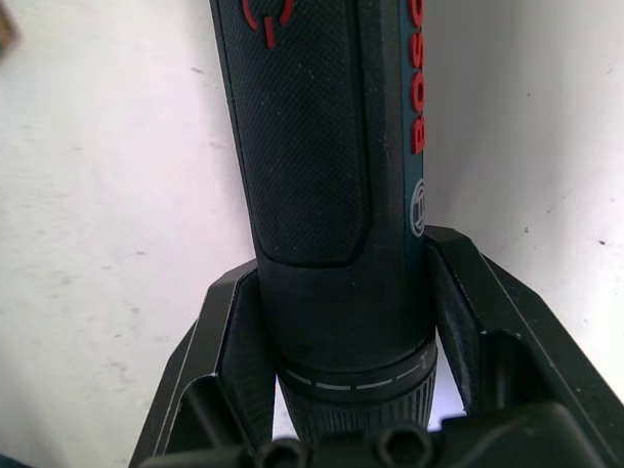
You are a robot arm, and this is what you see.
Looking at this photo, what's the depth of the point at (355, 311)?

Maybe 2.9 in.

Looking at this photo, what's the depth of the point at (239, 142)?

Maybe 2.8 in.

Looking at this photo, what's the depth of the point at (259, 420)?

Maybe 3.0 in.

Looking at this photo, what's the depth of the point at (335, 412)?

Maybe 3.2 in.

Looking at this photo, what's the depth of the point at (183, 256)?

Maybe 5.3 in.

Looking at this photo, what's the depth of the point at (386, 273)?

Maybe 2.8 in.

